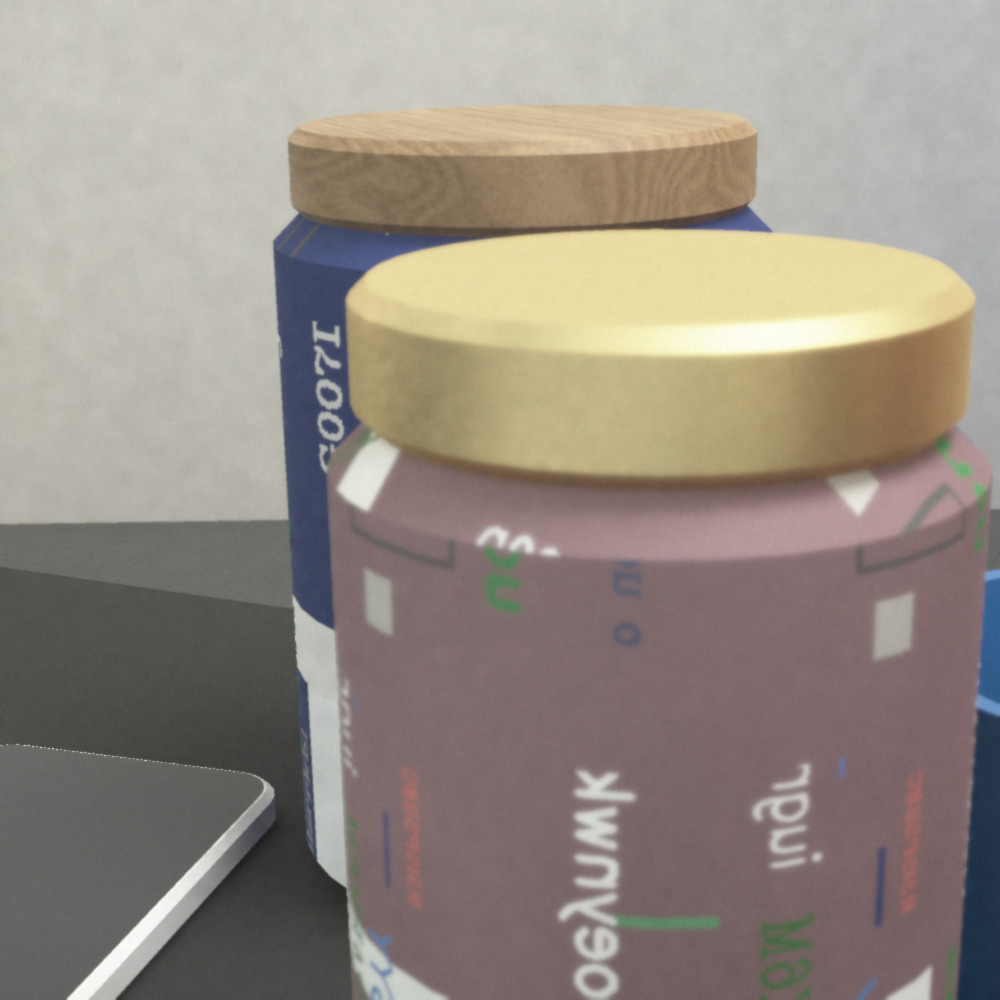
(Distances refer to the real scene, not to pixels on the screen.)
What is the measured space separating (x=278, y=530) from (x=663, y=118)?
3069 millimetres

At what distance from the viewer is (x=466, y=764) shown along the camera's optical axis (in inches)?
6.44

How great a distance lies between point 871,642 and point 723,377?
3.0 centimetres

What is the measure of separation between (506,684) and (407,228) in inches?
5.00

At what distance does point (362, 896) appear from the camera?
0.185m

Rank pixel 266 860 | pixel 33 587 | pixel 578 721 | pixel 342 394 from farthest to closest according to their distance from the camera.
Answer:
pixel 33 587
pixel 266 860
pixel 342 394
pixel 578 721

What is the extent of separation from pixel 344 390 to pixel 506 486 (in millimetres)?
126

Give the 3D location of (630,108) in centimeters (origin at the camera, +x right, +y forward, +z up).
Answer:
(2.5, 32.4, 7.4)

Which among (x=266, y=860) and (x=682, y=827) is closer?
(x=682, y=827)

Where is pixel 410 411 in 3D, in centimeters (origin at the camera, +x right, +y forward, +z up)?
(-0.9, 16.2, 0.8)

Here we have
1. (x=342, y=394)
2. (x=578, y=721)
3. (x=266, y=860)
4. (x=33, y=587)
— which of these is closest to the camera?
(x=578, y=721)

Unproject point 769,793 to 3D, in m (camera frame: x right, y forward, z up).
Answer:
(0.025, 0.159, -0.027)

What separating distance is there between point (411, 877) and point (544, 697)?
29 mm

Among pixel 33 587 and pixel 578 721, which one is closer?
pixel 578 721

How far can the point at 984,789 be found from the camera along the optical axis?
8.65 inches

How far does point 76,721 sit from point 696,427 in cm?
28.2

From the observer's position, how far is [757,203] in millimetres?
3210

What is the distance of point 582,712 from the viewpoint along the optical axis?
15.6 cm

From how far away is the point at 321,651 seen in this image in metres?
0.302

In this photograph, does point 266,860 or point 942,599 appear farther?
point 266,860

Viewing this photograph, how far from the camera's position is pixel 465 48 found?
3.131 metres

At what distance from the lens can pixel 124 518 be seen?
339.9 centimetres

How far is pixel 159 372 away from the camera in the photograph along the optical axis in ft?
10.865
